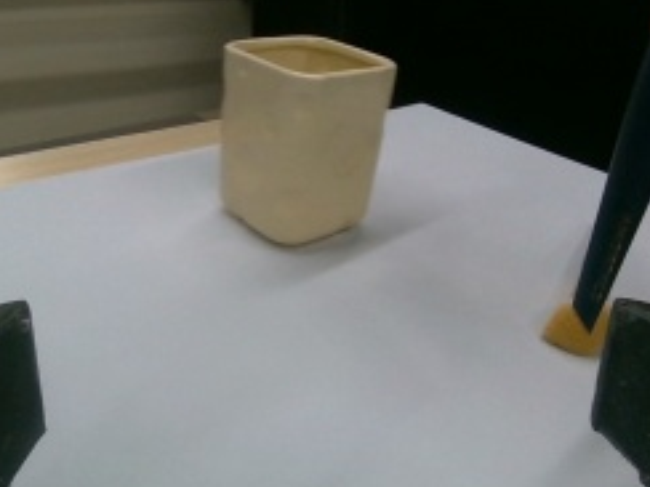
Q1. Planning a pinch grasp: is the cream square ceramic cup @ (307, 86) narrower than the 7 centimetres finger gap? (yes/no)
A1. No.

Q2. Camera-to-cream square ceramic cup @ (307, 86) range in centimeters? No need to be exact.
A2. 30 centimetres.

